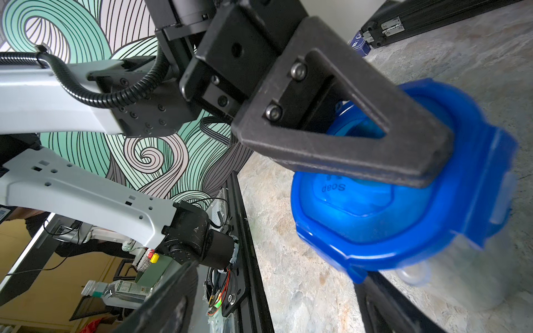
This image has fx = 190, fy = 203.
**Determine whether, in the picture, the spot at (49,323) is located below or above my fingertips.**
In the picture, the spot at (49,323) is below the fingertips.

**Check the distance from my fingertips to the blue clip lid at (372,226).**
About 5.3 cm straight-line.

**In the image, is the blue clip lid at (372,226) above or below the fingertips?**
The blue clip lid at (372,226) appears above the fingertips in the image.

